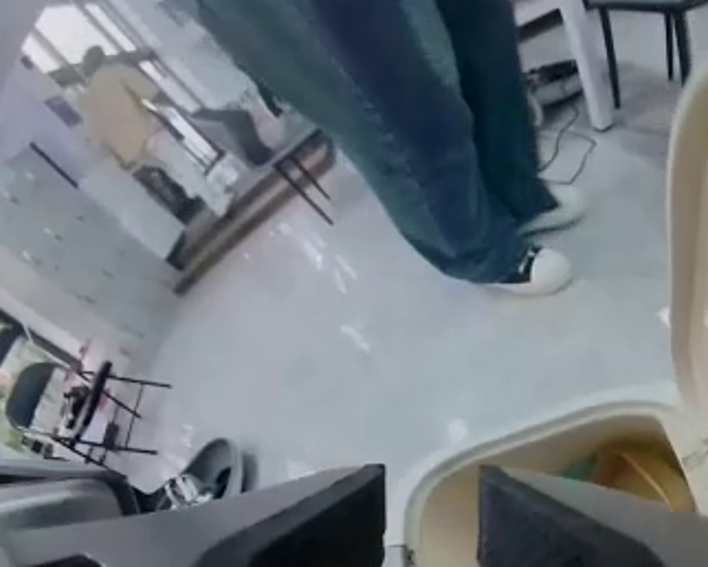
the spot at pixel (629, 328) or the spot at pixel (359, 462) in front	the spot at pixel (629, 328)
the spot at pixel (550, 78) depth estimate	1025 mm
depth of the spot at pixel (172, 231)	3257 mm
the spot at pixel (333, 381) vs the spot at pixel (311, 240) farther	the spot at pixel (311, 240)
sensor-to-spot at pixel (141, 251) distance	2814 mm
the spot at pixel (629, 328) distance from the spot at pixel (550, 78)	1050 mm
